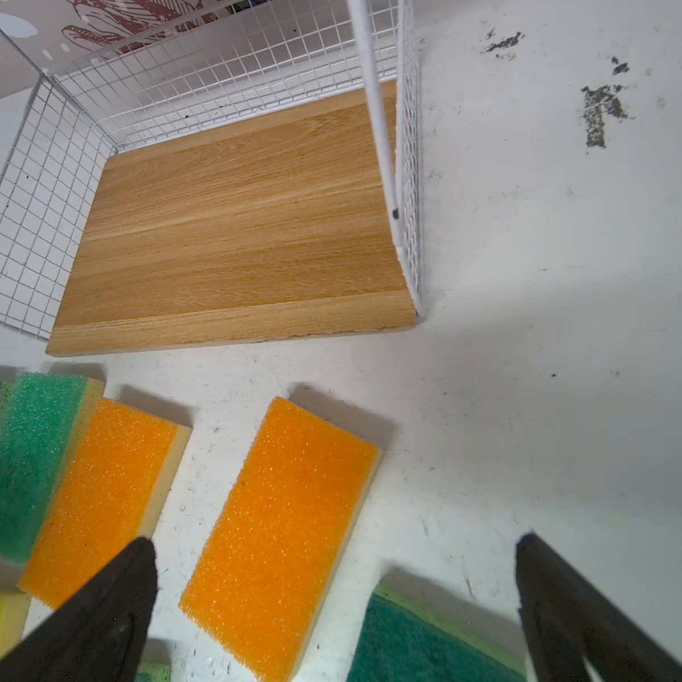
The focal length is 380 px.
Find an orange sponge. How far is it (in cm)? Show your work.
Position in the image: (259, 583)
Endpoints: (220, 516), (334, 568)
Size in pixels = √((334 - 220)² + (568 - 516)²) = 125 px
Physical size ≈ 7.0 cm
Depth = focal length · physical size / size in pixels = 380 · 7.0 / 125 = 21.3 cm
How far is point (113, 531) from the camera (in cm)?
23.6
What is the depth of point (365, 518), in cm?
21.0
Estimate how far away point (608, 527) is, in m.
0.176
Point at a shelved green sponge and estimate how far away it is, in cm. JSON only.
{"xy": [50, 406], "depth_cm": 28.0}
